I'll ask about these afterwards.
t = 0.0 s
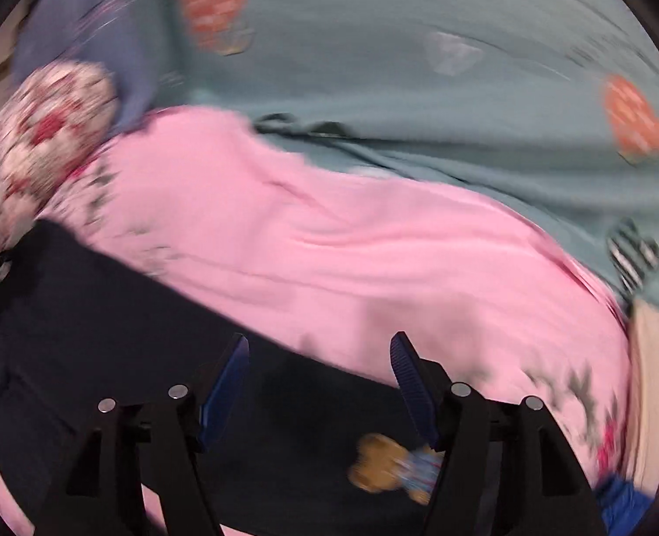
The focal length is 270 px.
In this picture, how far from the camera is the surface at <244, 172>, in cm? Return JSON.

{"estimate_cm": 28.0}

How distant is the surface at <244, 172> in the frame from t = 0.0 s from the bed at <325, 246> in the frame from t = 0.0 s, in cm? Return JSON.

{"estimate_cm": 13.8}

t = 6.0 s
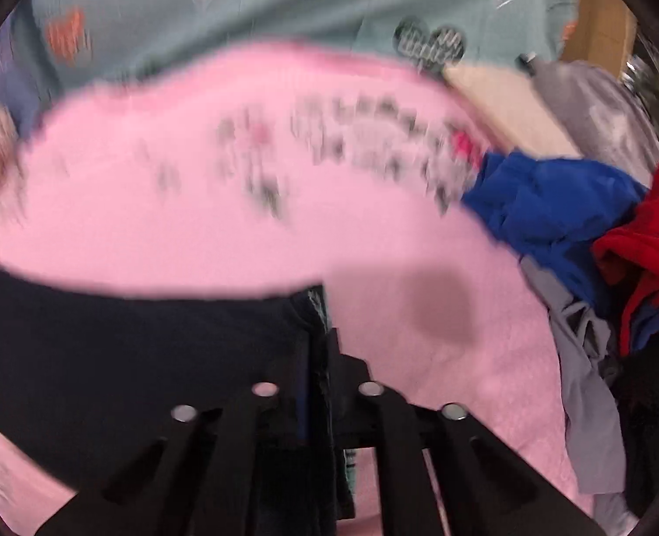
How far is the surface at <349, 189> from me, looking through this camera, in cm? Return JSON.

{"estimate_cm": 20.7}

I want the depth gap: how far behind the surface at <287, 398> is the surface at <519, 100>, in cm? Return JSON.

{"estimate_cm": 18.6}

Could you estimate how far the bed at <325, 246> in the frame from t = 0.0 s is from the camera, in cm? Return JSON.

{"estimate_cm": 23.2}

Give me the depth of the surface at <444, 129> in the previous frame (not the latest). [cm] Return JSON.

{"estimate_cm": 25.6}

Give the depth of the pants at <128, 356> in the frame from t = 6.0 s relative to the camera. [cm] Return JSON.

{"estimate_cm": 11.9}

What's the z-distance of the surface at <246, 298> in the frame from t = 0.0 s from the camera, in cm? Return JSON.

{"estimate_cm": 20.0}

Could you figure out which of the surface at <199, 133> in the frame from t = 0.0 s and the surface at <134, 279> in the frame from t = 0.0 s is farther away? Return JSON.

{"estimate": "surface at <199, 133> in the frame from t = 0.0 s"}

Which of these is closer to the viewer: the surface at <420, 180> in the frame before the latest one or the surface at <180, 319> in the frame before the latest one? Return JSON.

{"estimate": "surface at <180, 319> in the frame before the latest one"}

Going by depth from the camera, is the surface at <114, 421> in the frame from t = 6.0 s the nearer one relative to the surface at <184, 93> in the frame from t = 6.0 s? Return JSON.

{"estimate": true}

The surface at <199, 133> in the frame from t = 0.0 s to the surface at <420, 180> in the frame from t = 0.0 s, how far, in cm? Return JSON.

{"estimate_cm": 29.7}

